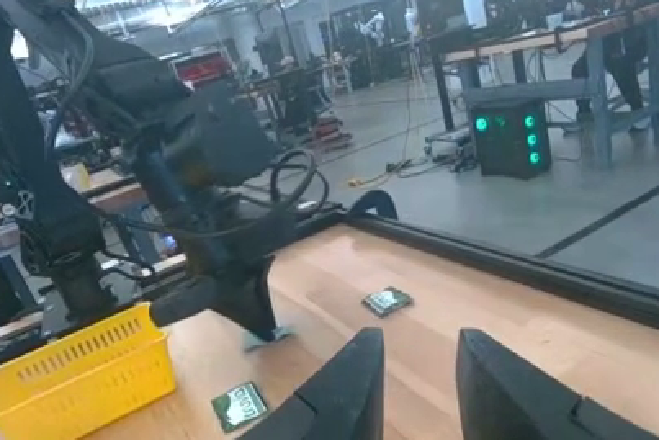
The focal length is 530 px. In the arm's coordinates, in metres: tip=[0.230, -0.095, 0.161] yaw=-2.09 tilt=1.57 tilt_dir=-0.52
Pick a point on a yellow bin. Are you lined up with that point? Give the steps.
Yellow bin: at (89, 378)
Where the gripper would land, going straight down: below the picture
Error right in the picture ≈ -0.282 m
Error up in the picture ≈ 0.279 m
Picture right, in the arm's axes = (cos(yaw), sin(yaw)) = (cos(-2.09), sin(-2.09)) = (-0.496, -0.868)
Picture up, in the arm's axes = (-sin(yaw), cos(yaw)) = (0.868, -0.496)
Move = error right × picture right + error up × picture up = -0.282 × (-0.496, -0.868) + 0.279 × (0.868, -0.496) = (0.382, 0.106) m
Goal = tip + move = (0.230, -0.095) + (0.382, 0.106) = (0.612, 0.011) m
Distance to move = √(0.382² + 0.106²) = 0.396 m
Lined up (within 0.02 m)? 0.396 ≥ 0.02, so no
